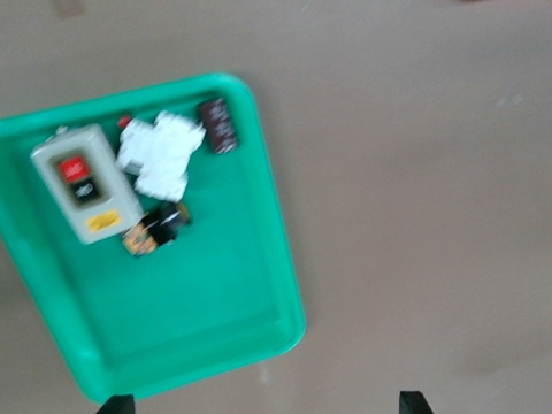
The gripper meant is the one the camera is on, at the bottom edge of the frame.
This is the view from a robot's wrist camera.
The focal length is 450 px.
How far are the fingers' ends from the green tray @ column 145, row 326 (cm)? The green tray @ column 145, row 326 is 39.5 centimeters away.
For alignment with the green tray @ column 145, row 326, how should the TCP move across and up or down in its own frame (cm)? Shift 16.8 centimeters left and 7.8 centimeters down.
